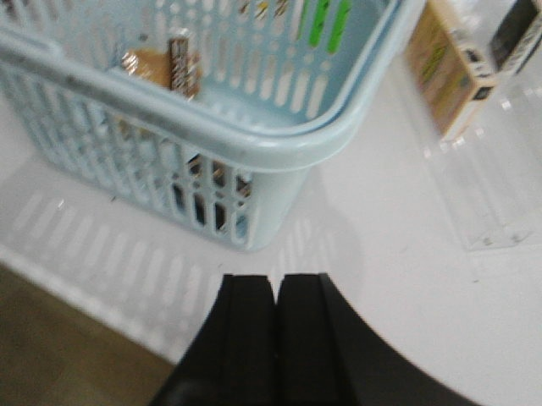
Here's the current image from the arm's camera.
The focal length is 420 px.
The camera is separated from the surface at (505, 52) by 441 mm.
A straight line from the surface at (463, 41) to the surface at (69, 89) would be 407 mm long.
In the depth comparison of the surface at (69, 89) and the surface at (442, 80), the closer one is the surface at (69, 89).
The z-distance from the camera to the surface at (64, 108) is 303 mm.
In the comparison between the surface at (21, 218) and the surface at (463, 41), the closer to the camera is the surface at (21, 218).
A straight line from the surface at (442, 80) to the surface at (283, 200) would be 282 mm long.
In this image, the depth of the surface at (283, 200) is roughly 316 mm.
